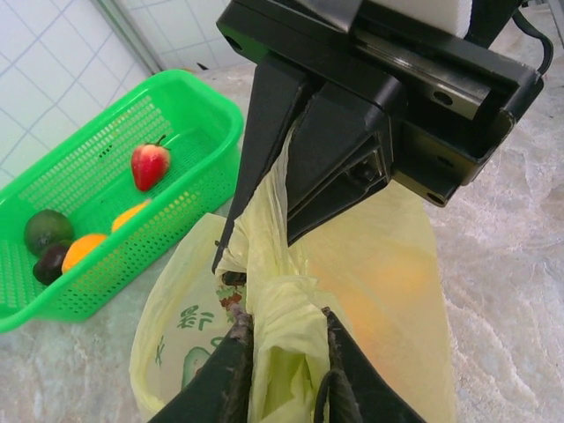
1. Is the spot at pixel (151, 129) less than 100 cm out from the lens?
Yes.
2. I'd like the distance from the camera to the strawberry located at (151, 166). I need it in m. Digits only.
0.508
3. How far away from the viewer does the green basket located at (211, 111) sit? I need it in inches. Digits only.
18.8
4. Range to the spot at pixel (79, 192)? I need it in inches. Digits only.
21.8
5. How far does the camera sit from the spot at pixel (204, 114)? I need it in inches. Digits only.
20.1
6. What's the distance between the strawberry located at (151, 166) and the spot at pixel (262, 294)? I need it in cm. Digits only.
46.0
